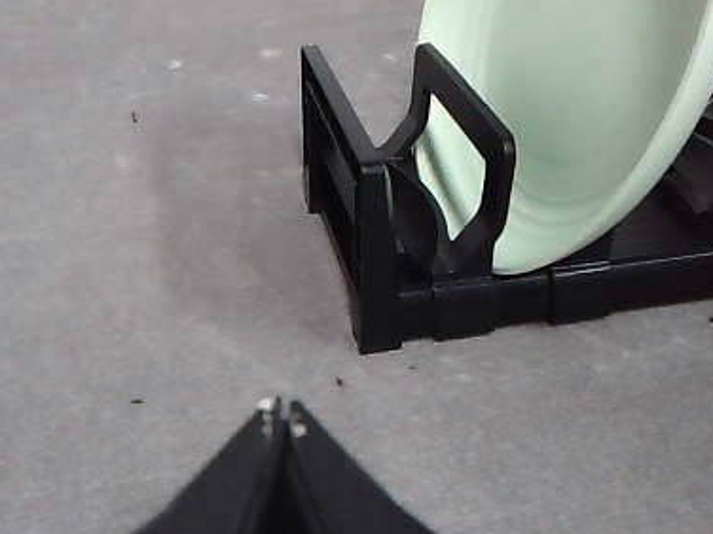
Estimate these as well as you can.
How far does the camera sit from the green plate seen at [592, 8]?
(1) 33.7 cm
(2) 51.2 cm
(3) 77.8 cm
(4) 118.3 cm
1
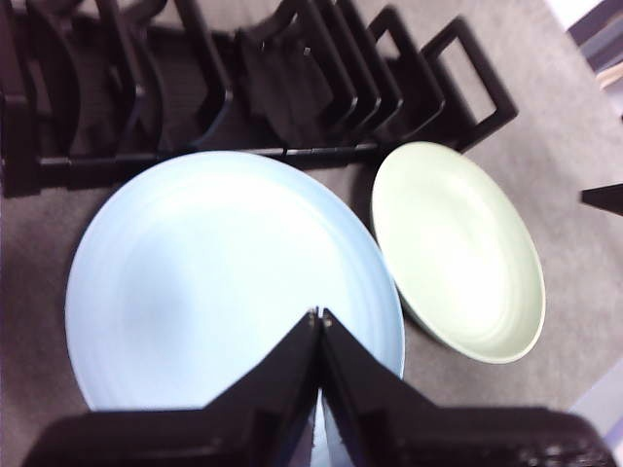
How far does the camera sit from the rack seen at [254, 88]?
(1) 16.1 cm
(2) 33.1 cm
2
